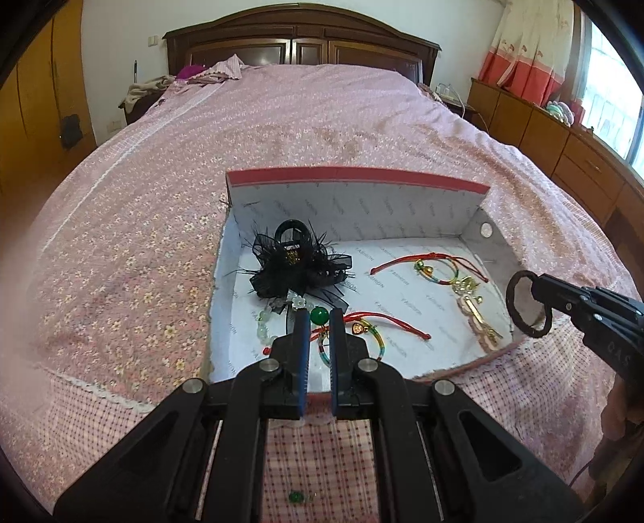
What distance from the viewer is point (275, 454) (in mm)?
125

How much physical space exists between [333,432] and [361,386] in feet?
0.33

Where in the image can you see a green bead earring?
[319,315]

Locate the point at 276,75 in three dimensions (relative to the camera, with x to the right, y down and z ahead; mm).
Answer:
(-224, -965, 1046)

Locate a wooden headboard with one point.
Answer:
(298, 36)

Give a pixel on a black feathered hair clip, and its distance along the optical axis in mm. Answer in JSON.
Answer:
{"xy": [296, 265], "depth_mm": 190}

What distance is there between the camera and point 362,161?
1.267 ft

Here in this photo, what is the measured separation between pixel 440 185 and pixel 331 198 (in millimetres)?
113

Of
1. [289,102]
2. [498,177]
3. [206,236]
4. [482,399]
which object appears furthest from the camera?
[289,102]

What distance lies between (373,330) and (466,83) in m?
2.56

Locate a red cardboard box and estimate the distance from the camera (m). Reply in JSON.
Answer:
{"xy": [362, 177], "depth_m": 0.212}

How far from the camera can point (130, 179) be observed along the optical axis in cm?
33.6

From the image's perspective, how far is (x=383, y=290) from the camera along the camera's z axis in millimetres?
222

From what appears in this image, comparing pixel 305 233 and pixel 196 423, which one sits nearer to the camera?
pixel 196 423

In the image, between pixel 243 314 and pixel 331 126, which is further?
pixel 331 126

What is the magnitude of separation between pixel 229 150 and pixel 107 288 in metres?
0.33

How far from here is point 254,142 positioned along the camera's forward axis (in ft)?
1.42

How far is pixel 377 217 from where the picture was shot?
254mm

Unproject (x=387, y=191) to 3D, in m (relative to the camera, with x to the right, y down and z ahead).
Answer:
(0.066, -0.063, 0.227)

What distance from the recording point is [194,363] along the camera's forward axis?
6.34 inches

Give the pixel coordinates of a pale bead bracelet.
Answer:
[264, 322]

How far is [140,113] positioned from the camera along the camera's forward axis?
1.07m
